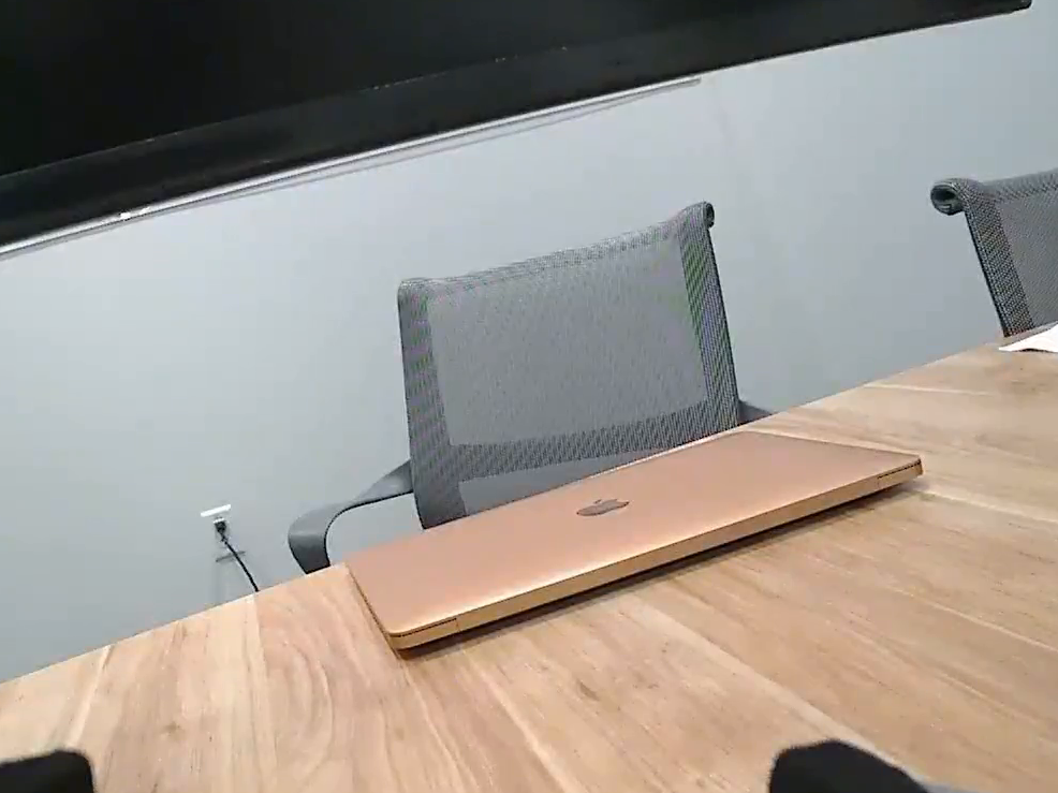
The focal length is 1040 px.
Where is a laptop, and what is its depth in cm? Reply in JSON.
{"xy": [592, 555], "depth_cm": 54.7}
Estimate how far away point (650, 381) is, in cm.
131.0
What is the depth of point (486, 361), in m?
1.42
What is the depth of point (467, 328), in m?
1.43
